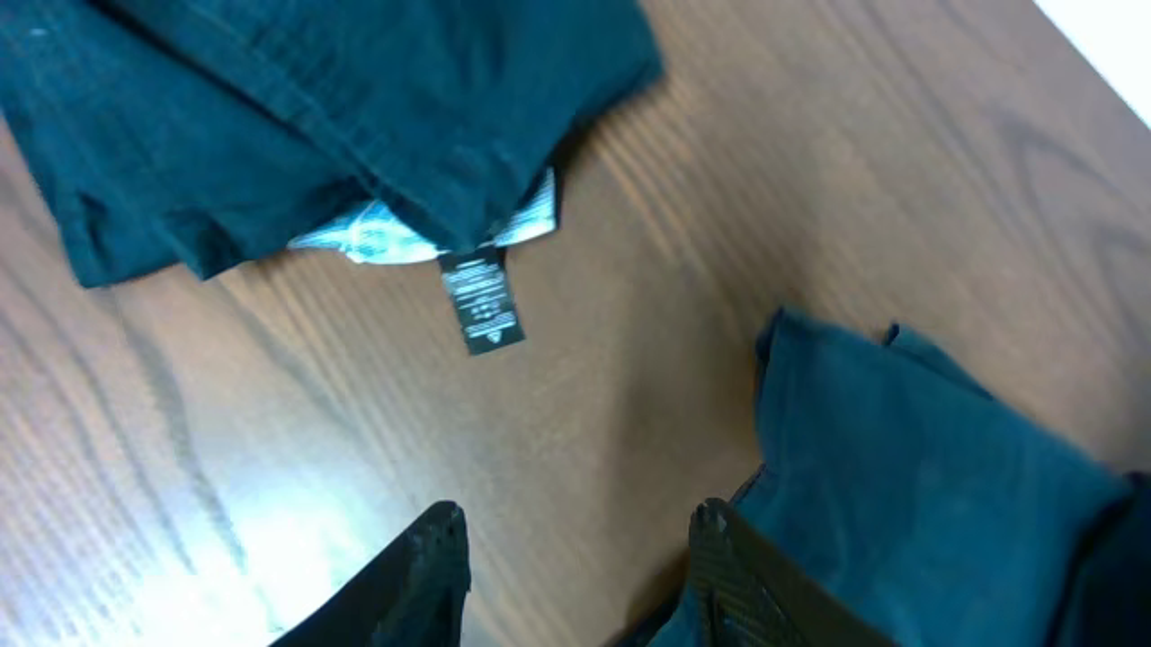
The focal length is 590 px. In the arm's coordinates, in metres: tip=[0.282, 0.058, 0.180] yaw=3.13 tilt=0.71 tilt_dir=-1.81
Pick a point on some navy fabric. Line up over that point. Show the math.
Navy fabric: at (928, 504)
Going straight down, the gripper lands at: (500, 486)
Gap right in the picture: about 0.229 m
Gap up in the picture: about -0.009 m
Picture right, in the arm's axes = (cos(yaw), sin(yaw)) = (cos(3.13), sin(3.13)) = (-1.000, 0.012)
Picture up, in the arm's axes = (-sin(yaw), cos(yaw)) = (-0.012, -1.000)
Move = gap right * picture right + gap up * picture up = 0.229 * (-1.000, 0.012) + (-0.009) * (-0.012, -1.000) = (-0.229, 0.012) m
Target = tip + move = (0.282, 0.058) + (-0.229, 0.012) = (0.053, 0.070) m
Length of the move = sqrt((-0.229)^2 + 0.012^2) = 0.229 m
Lined up to begin with (within 0.02 m)? 0.229 >= 0.02, so no
